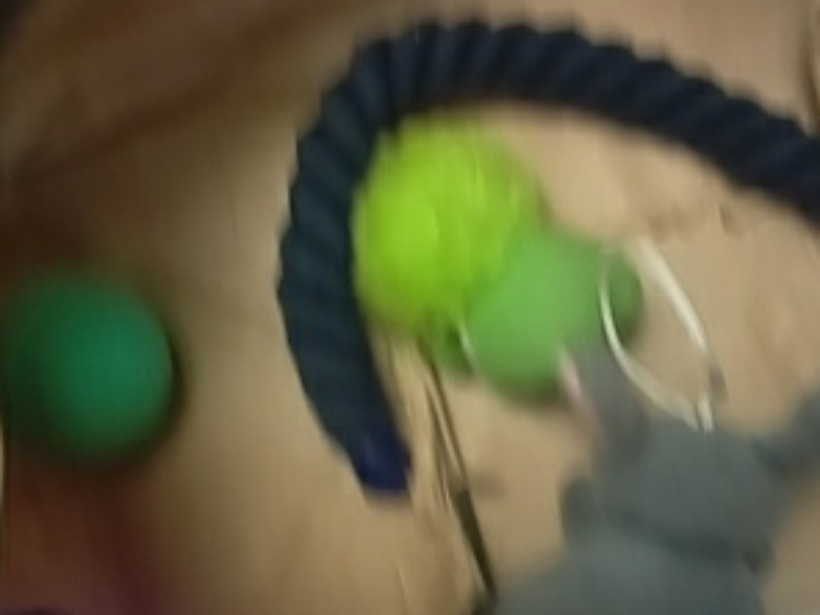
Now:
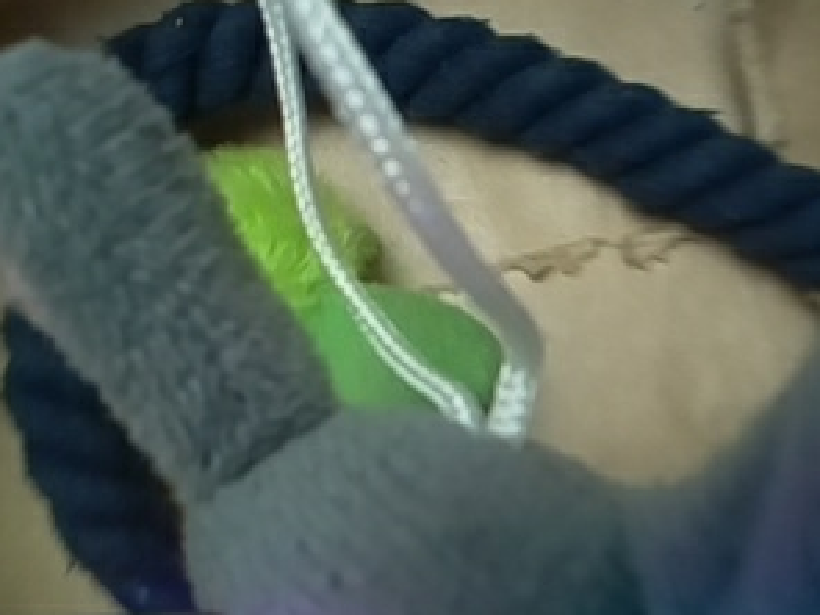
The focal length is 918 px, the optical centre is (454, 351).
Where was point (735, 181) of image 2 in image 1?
[811, 162]
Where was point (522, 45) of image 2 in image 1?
[657, 57]
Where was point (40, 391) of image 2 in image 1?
[309, 291]
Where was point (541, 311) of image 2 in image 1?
[661, 259]
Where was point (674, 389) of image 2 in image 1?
[755, 318]
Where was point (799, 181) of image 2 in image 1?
out of view
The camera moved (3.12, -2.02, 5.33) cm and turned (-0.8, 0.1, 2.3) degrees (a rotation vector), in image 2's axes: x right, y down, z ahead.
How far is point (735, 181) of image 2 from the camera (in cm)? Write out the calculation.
In image 1: (811, 162)
Lens distortion: small
With the camera's turn undone = (811, 162) rotated by (0.8, -0.1, -2.3) degrees = (802, 135)
Shift in x = 802 - 735 = 67 px
Pixels from centre = 802 - 454 = 348 px
Depth = (focal length × move right - pixels from centre × move ahead) / shift = (918 × 3.12 - 348 × 5.33) / 67 = (2864.16 - 1854.84) / 67 = 1009.32 / 67 = 15.1 cm
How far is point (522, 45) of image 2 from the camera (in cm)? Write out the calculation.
In image 1: (657, 57)
Lens distortion: small
With the camera's turn undone = (657, 57) rotated by (0.8, -0.1, -2.3) degrees = (644, 35)
Shift in x = 644 - 522 = 122 px
Pixels from centre = 644 - 454 = 190 px
Depth = (focal length × move right - pixels from centre × move ahead) / shift = (918 × 3.12 - 190 × 5.33) / 122 = (2864.16 - 1012.7) / 122 = 1851.46 / 122 = 15.2 cm
